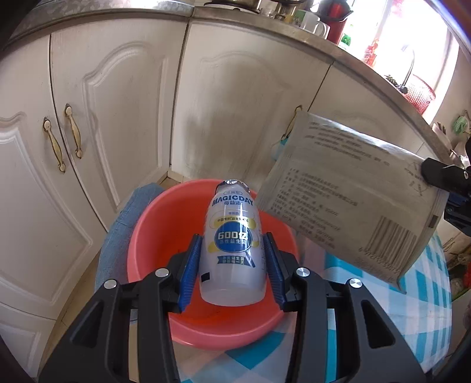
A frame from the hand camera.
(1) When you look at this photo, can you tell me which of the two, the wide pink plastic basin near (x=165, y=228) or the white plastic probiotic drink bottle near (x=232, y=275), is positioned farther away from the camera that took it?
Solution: wide pink plastic basin
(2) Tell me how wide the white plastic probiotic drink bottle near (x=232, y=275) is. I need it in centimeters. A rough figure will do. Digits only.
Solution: 4
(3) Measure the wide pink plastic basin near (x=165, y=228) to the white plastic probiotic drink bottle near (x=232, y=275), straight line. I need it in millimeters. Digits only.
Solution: 212
